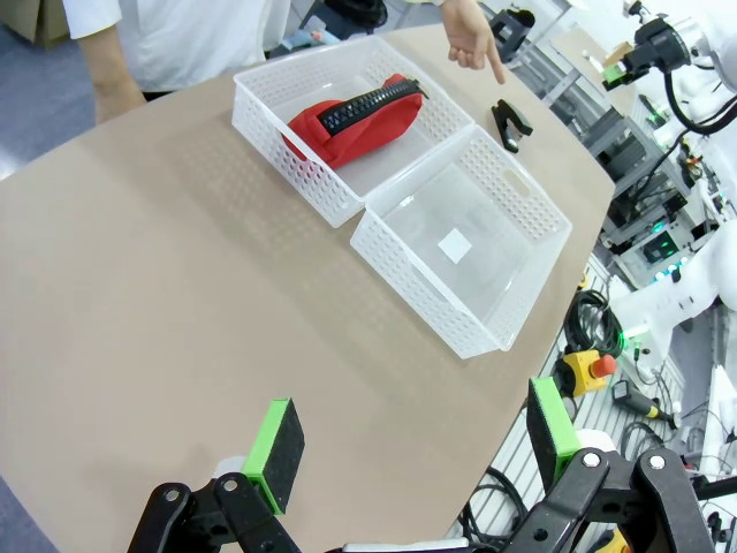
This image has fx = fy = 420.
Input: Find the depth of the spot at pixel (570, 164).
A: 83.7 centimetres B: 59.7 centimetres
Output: A
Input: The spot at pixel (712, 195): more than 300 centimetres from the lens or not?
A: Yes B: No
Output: B
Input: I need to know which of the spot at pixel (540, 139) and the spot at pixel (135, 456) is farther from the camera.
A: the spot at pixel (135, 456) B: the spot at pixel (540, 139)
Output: B
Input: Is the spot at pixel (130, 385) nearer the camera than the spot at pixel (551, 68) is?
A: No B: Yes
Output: B
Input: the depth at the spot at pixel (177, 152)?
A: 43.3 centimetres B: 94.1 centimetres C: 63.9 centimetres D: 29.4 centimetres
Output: A
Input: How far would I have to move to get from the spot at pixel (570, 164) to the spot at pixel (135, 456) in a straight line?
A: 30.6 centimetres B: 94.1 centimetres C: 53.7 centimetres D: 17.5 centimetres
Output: B
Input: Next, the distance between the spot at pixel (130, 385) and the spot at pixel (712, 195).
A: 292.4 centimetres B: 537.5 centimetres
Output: A
